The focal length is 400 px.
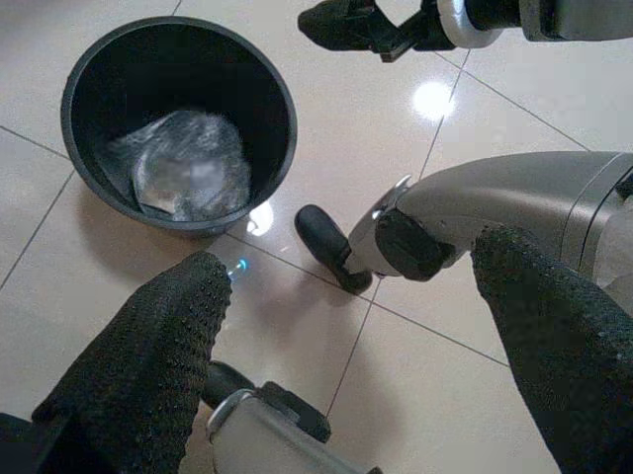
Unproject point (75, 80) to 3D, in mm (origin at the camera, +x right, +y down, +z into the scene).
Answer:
(-258, -168, 421)

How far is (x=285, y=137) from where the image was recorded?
0.49m

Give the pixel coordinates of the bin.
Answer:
(179,59)

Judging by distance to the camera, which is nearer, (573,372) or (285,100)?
(573,372)

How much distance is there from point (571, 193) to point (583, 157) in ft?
0.10

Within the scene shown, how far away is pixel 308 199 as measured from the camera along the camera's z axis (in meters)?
0.70

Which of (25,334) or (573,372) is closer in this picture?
(573,372)

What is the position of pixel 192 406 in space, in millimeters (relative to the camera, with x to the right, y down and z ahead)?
(-26, 34, 81)

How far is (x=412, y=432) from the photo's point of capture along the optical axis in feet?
2.30

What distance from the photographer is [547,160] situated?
260mm

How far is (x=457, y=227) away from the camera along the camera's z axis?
330mm

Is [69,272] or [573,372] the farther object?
[69,272]

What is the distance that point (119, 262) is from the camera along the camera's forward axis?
24.04 inches

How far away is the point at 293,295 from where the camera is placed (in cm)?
67.8

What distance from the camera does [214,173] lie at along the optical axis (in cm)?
63.5

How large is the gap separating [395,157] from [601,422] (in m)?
0.72

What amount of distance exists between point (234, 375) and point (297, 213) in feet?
0.93

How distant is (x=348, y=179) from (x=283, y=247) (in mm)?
173
